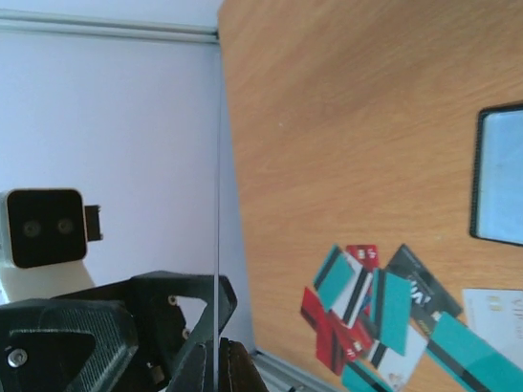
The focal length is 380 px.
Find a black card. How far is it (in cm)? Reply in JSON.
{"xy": [432, 300], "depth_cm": 35.9}
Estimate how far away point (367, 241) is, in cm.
43.5
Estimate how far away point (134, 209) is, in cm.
77.6
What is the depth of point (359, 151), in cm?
43.3
